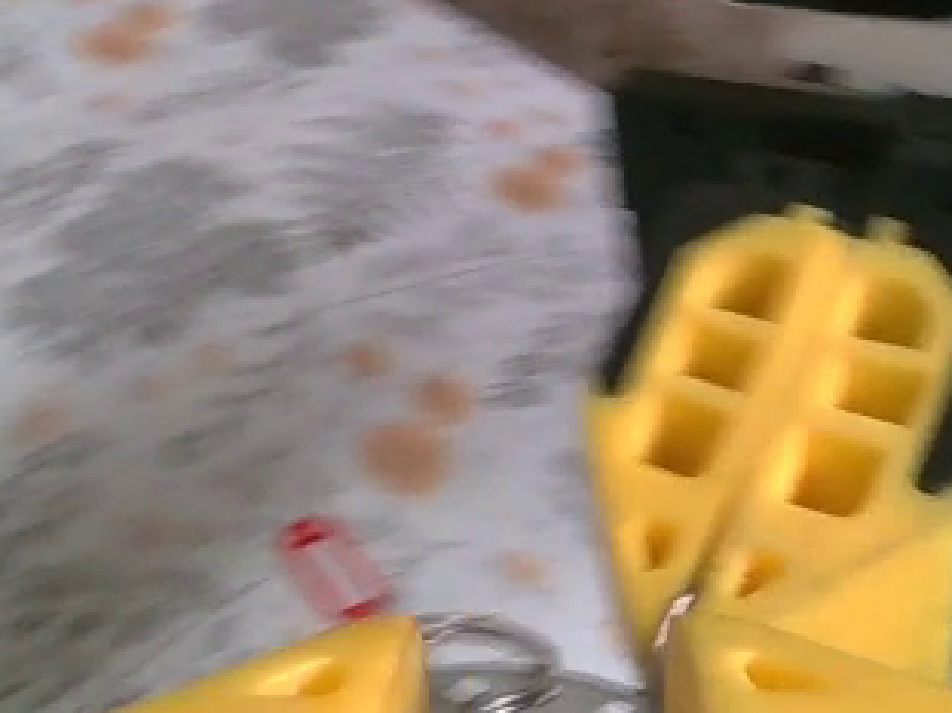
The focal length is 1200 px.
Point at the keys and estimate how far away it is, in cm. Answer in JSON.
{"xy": [326, 570], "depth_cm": 43.9}
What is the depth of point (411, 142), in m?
0.67
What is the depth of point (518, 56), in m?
0.79
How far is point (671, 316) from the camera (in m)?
0.16
